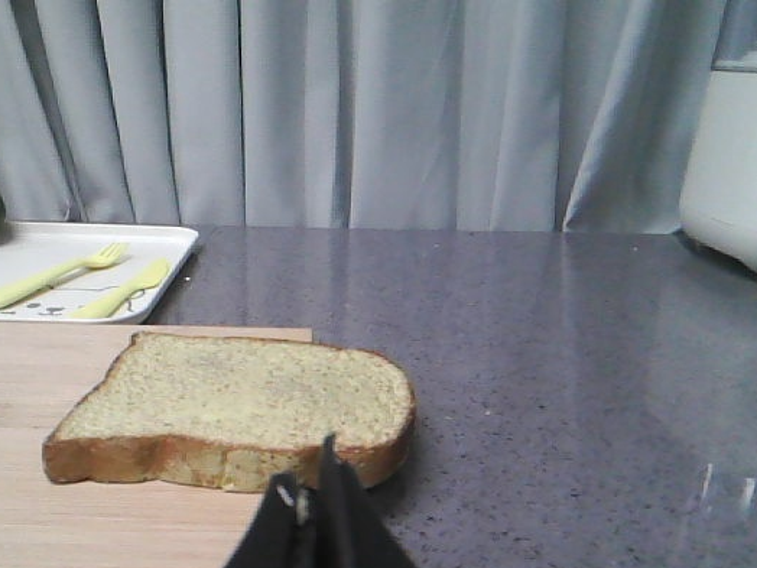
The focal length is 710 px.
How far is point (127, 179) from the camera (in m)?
0.769
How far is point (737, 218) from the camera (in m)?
0.576
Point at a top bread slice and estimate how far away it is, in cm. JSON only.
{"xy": [226, 412], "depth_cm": 29.5}
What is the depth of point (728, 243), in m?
0.593
